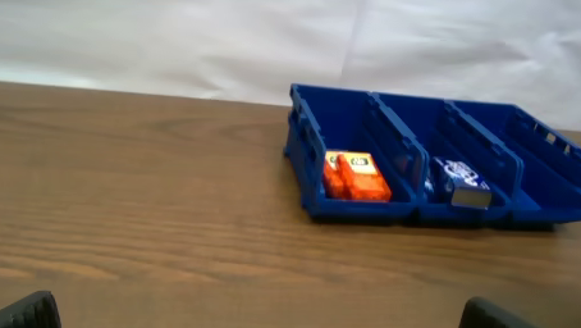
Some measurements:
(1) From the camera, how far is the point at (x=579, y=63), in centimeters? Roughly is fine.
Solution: 65 cm
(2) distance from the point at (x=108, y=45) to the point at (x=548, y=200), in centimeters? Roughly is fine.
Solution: 55 cm
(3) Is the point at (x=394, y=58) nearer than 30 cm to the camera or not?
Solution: No
